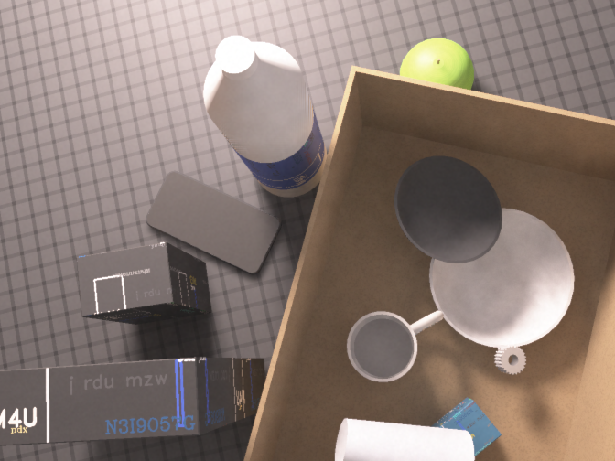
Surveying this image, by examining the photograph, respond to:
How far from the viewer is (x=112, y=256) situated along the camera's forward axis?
717mm

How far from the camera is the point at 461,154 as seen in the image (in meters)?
0.853

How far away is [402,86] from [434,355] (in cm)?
29.3

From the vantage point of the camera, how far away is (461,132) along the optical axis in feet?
2.629

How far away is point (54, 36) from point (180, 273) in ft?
1.288

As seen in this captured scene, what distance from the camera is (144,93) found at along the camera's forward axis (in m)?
0.911

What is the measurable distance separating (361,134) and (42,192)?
388 millimetres

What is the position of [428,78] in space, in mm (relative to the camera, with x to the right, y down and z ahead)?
(127, -160, 802)

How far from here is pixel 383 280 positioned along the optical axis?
83.9 centimetres

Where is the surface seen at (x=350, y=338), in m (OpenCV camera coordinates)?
(0.042, 0.107, 0.750)

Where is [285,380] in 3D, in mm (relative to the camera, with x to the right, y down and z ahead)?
(-22, 150, 758)

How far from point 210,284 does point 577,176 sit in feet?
1.388

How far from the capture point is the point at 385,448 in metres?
0.674

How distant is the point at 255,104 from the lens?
61.1 cm

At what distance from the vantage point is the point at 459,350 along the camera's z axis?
0.818 m

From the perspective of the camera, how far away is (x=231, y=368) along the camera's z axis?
0.665 metres
